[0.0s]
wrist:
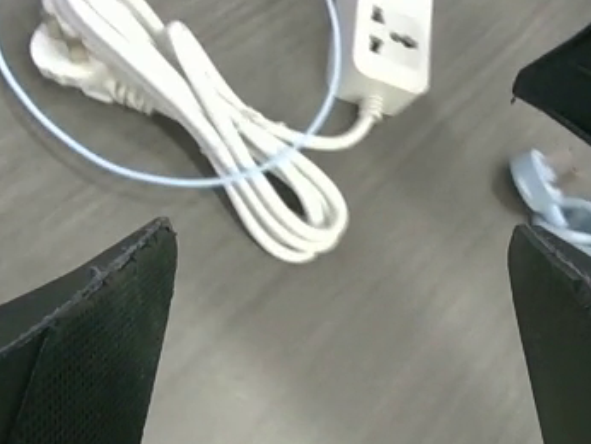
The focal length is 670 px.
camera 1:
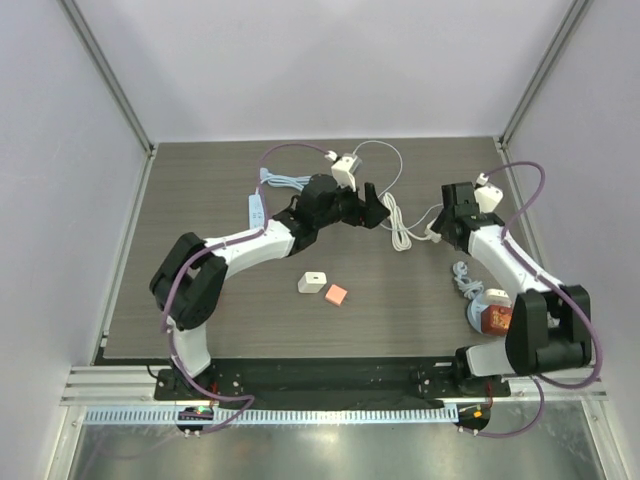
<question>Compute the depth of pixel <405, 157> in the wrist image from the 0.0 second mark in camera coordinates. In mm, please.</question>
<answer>~383 millimetres</answer>
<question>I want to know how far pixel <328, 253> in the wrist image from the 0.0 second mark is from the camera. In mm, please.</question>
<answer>~347 millimetres</answer>
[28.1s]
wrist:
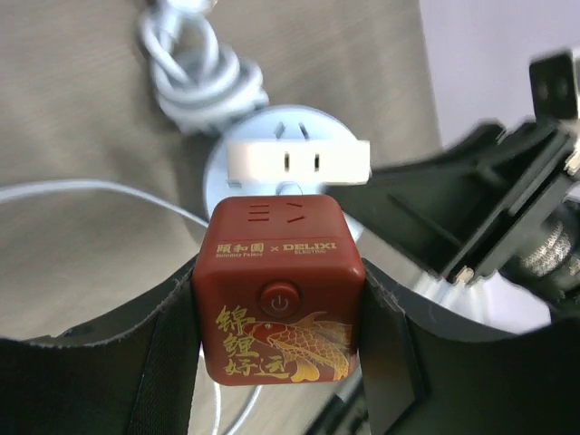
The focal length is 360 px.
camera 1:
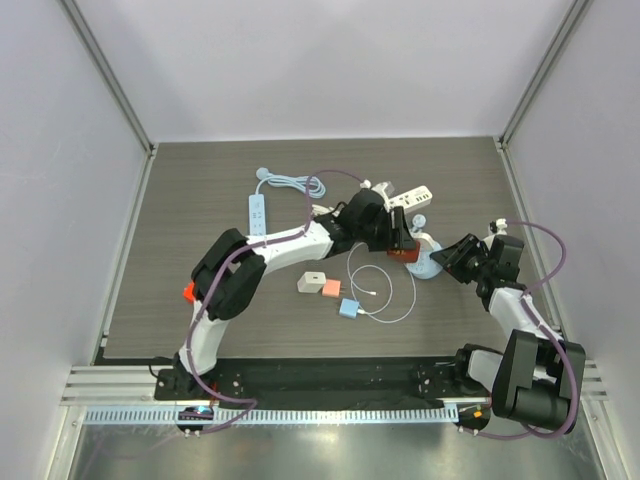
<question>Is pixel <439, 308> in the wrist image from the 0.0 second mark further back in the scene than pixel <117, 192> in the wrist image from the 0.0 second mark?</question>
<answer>Yes</answer>
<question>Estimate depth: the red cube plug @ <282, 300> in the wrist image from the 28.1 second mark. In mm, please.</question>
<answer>~111 millimetres</answer>
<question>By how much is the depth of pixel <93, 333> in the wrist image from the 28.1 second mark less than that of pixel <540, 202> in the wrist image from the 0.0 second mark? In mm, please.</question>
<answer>324 millimetres</answer>
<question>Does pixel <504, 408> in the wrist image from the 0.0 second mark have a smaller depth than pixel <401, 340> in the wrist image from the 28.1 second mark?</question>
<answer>No</answer>
